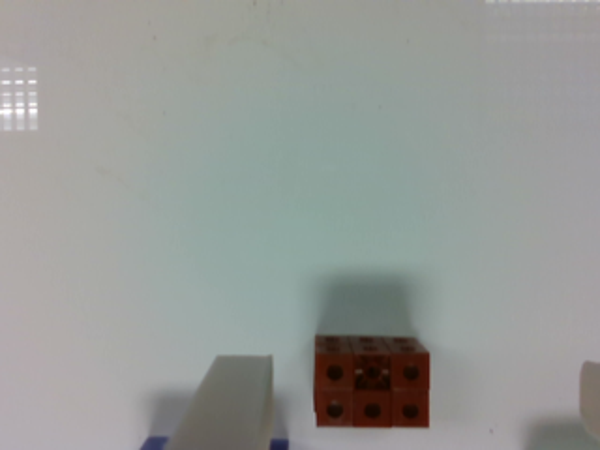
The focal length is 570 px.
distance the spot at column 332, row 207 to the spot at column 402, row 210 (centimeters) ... 3.8
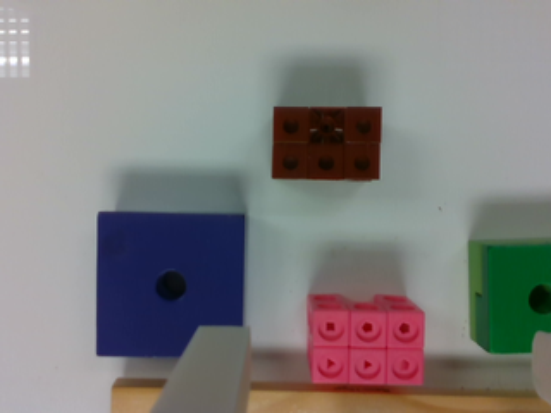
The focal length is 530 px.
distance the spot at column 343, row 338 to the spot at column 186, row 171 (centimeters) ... 13.1
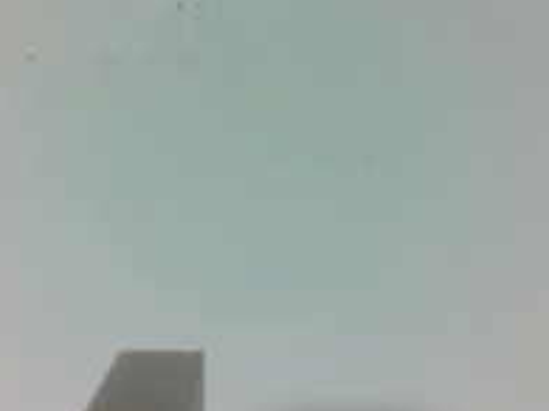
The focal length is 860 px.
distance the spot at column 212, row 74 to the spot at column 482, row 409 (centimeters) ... 15.7
